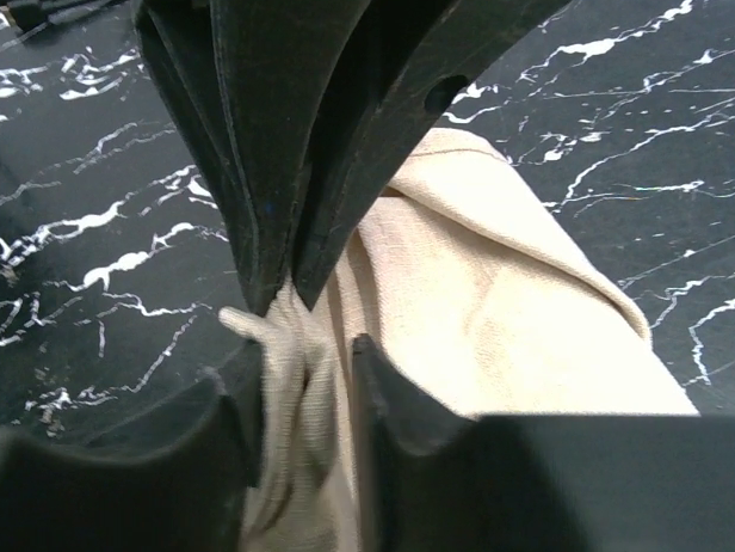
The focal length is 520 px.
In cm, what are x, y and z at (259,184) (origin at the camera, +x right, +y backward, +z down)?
(-2.0, -9.6, -1.7)

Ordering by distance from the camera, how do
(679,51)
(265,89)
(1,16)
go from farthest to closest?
1. (1,16)
2. (679,51)
3. (265,89)

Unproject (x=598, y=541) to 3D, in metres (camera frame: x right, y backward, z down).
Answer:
(0.013, -0.030, 0.015)

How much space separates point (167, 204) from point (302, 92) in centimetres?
17.9

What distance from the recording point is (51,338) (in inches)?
7.90

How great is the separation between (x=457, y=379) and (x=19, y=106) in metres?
0.292

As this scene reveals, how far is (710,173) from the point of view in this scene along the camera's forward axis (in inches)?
8.98

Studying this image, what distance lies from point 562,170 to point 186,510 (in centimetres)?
21.8

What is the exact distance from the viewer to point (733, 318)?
191mm

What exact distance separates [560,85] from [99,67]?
26.4 cm

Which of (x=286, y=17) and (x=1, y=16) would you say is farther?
(x=1, y=16)

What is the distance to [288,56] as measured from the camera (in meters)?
0.072

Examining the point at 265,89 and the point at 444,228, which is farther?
the point at 444,228

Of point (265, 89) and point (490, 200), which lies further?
point (490, 200)

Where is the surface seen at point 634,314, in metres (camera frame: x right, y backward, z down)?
(0.091, -0.183, 0.013)

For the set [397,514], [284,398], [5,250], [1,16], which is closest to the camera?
[397,514]

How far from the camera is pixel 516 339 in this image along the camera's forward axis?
0.177 meters

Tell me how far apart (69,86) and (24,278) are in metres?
0.139

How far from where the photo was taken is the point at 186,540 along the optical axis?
60mm

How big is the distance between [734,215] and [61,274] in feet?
0.927

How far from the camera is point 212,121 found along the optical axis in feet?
0.346

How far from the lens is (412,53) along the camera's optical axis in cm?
8.1

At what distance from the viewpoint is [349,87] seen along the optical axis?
94mm
